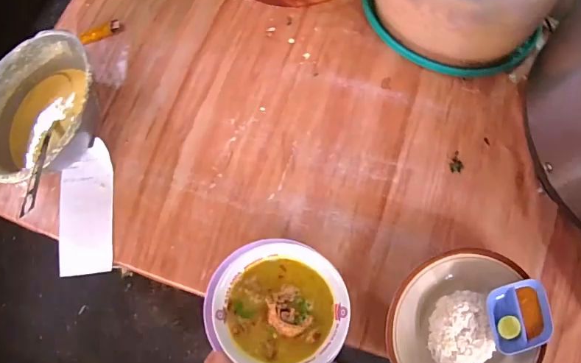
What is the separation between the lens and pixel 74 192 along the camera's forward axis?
0.647 m

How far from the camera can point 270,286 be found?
52.6 centimetres

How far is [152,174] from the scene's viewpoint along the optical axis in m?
0.641

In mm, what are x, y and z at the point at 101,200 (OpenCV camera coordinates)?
(-284, 21, 638)

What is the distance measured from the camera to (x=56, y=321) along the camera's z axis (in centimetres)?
138.8

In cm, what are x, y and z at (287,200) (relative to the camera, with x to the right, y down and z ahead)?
(-0.4, 2.5, 61.2)

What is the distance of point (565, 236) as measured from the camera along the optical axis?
21.80 inches

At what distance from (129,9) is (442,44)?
53.4 cm

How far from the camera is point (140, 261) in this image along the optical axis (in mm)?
611

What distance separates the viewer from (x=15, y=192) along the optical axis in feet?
2.187

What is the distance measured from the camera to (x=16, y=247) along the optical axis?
1525mm

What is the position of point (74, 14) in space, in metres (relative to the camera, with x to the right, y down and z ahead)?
(-0.412, -0.321, 0.746)

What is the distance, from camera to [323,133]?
0.634 meters
